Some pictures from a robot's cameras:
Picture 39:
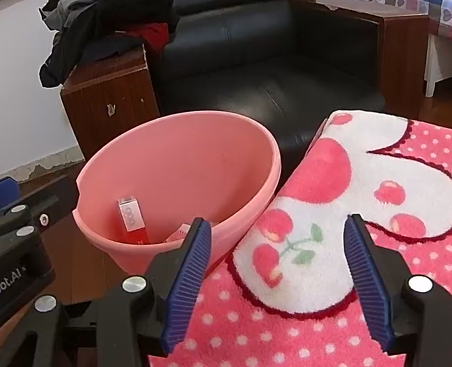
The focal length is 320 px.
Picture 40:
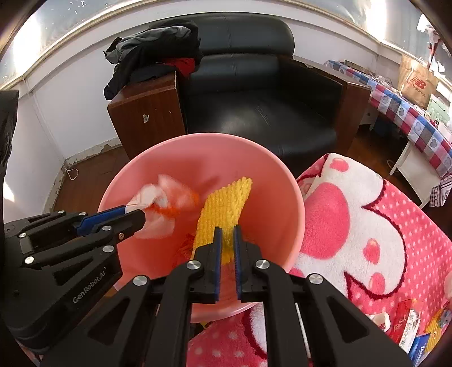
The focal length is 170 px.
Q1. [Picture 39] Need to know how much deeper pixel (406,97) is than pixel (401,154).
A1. 0.455m.

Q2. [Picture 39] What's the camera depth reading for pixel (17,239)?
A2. 0.087m.

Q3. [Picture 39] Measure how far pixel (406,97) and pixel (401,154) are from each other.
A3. 0.588m.

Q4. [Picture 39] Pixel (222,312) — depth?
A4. 0.213m.

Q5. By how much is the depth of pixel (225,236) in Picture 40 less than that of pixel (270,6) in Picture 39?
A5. 0.871m.

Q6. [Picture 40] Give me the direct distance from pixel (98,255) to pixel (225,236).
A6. 0.090m.

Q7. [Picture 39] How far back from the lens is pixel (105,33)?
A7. 0.690m.

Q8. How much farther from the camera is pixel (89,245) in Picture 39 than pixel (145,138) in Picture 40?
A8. 0.569m.

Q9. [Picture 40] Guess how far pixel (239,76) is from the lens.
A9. 0.743m.

